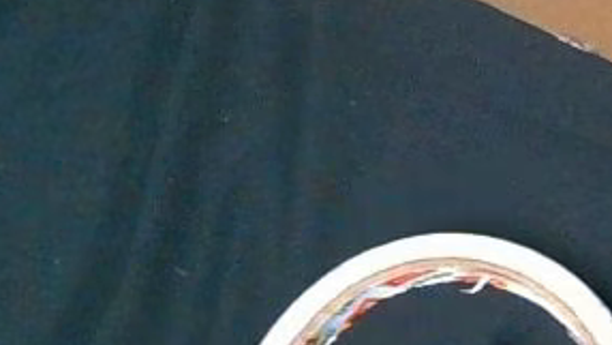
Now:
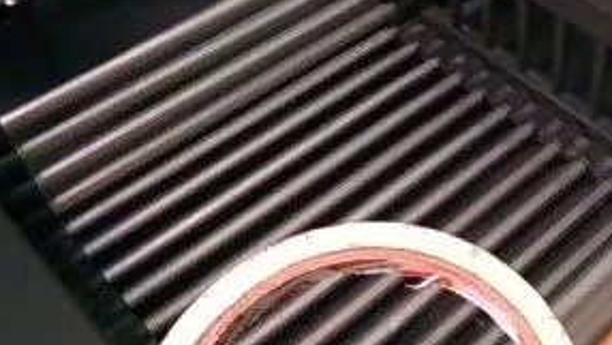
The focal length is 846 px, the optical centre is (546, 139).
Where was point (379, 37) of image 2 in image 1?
out of view
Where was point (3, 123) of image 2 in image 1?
out of view
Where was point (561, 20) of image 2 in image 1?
out of view
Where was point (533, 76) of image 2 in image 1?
out of view
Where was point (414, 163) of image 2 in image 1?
out of view
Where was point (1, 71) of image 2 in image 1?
out of view
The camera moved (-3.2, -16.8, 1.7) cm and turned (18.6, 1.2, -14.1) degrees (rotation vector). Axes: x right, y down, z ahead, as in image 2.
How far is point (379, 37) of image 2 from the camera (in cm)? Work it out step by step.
In image 1: out of view, so can't triangulate
Depth ≈ 42.9 cm
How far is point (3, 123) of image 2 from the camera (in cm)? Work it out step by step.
In image 1: out of view, so can't triangulate
Depth ≈ 29.6 cm
